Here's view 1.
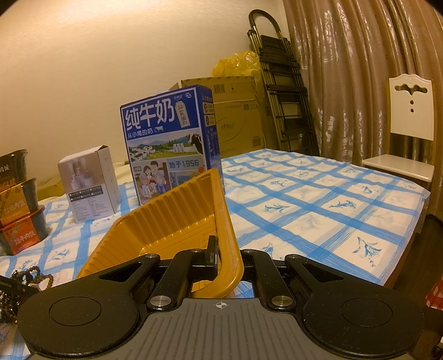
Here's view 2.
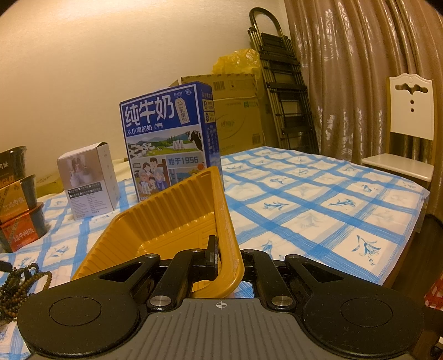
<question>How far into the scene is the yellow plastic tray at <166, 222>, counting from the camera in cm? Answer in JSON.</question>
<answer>{"answer_cm": 34.2}</answer>
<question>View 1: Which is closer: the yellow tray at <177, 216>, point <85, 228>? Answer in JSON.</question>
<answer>{"answer": "yellow tray at <177, 216>"}</answer>
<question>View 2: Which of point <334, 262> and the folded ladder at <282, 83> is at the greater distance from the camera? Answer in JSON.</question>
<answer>{"answer": "folded ladder at <282, 83>"}</answer>
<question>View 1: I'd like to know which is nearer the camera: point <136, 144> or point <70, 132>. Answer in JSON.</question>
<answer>{"answer": "point <136, 144>"}</answer>
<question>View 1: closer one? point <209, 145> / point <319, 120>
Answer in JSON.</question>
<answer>{"answer": "point <209, 145>"}</answer>
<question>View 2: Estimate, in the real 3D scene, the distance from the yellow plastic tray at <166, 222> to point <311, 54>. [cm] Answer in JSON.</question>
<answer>{"answer_cm": 180.4}</answer>
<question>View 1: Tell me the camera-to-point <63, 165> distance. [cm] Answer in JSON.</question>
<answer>{"answer_cm": 43.0}</answer>
